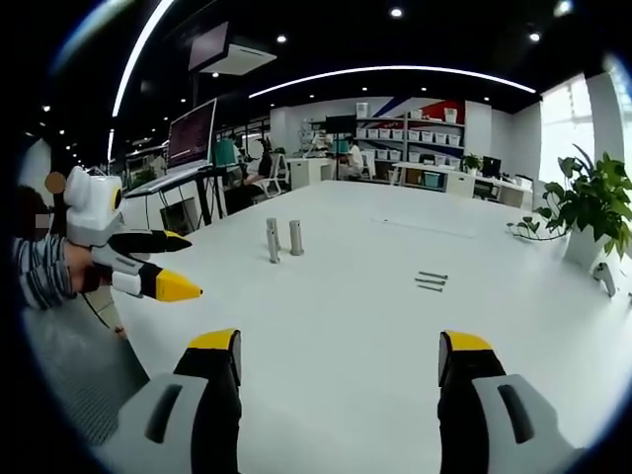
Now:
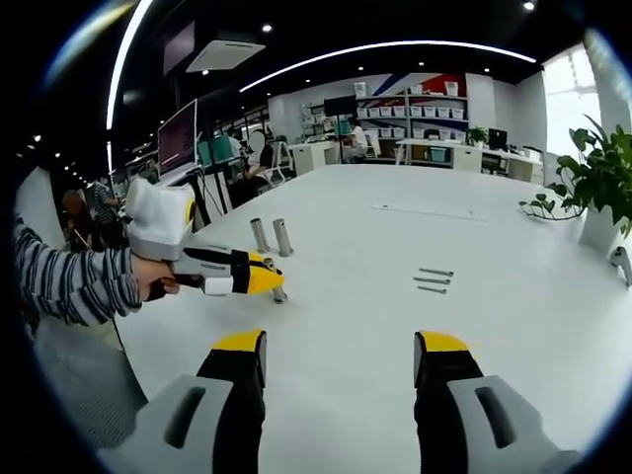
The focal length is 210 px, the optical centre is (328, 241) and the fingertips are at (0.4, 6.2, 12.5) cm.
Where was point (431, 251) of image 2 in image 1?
[428, 260]
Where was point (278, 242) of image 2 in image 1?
[292, 242]
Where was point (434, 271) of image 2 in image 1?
[431, 274]
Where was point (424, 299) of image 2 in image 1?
[423, 298]
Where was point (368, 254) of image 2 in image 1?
[373, 258]
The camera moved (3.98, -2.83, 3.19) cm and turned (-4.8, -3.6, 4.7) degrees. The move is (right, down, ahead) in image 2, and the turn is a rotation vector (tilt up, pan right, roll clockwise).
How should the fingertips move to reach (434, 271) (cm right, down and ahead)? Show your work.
In image 1: (431, 274)
Lens distortion: small
Corrected for the turn = (431, 274) rotated by (4.8, 3.6, -4.7) degrees = (449, 248)
Parallax in y = 248 - 271 = -23 px
Pixels from centre = 248 - 241 = 7 px
Depth = (focal length × move down - pixels from centre × move ahead) / parallax = (210 × (-2.83) - 7 × 3.19) / (-23) = (-594.3 - 22.33) / (-23) = -616.63 / (-23) = 26.8 cm
Right of the camera ≈ 14.9 cm
Down from the camera ≈ 4.1 cm
From the fingertips = (right, down, depth) - fingertips = (14.9, 4.1, 26.8) - (0.4, 6.2, 12.5) = (14.5, -2.1, 14.3) cm
Between the fingers? no
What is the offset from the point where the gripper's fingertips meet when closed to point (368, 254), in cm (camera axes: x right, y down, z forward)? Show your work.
In image 1: (373, 258)
Lens distortion: small
Corrected for the turn = (373, 258) rotated by (4.8, 3.6, -4.7) degrees = (387, 236)
Parallax in x = 387 - 368 = 19 px
Pixels from centre = 387 - 328 = 59 px
Depth = (focal length × move right - pixels from centre × move ahead) / parallax = (210 × 3.98 - 59 × 3.19) / 19 = (835.8 - 188.21) / 19 = 647.59 / 19 = 34.1 cm
Right of the camera = (x - centre x) × depth / focal length = (368 - 328) × 34.1 / 210 = 6.5 cm
Down from the camera = (y - centre y) × depth / focal length = (254 - 241) × 34.1 / 210 = 2.1 cm
From the fingertips = (right, down, depth) - fingertips = (6.5, 2.1, 34.1) - (0.4, 6.2, 12.5) = (6.1, -4.1, 21.6) cm
Between the fingers? no
